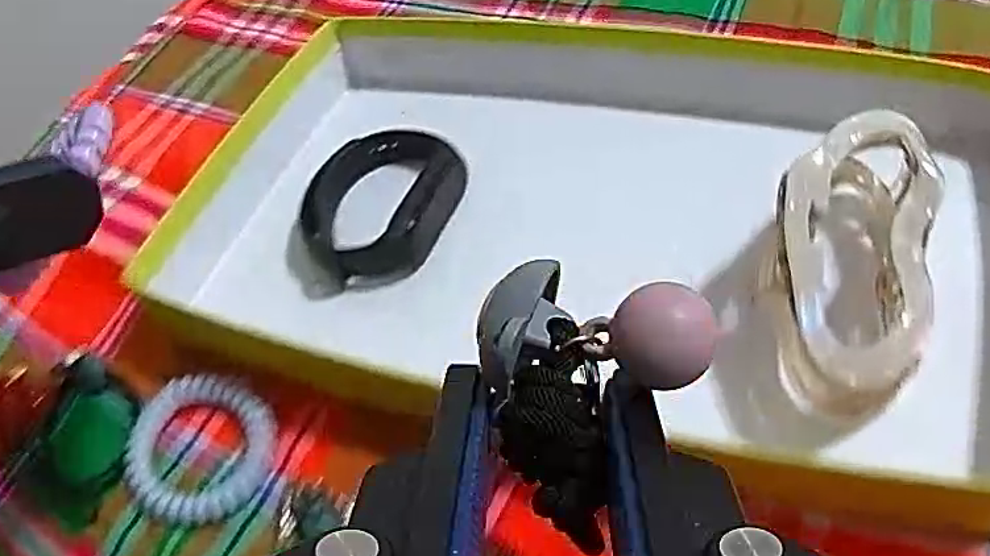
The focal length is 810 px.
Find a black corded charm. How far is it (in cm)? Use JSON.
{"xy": [553, 447], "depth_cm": 11.0}
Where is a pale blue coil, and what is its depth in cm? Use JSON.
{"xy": [199, 447], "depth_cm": 23.6}
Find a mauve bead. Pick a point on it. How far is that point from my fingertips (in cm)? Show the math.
Where the fingertips would meet: pixel (545, 413), depth ≈ 12.9 cm
Mauve bead: pixel (667, 337), depth ≈ 11.6 cm
Forward = object depth − fingertip depth = 11.6 − 12.9 = -1.3 cm
Right of the fingertips ≈ 1.8 cm
Down from the fingertips ≈ -1.5 cm
Straight-line distance = √(forward² + right² + down²) = √((-1.3)² + 1.8² + (-1.5)²) = 2.7 cm
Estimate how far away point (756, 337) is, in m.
0.228
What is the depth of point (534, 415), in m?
0.113
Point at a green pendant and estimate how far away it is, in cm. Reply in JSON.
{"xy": [91, 427], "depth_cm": 24.6}
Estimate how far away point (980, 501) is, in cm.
15.8
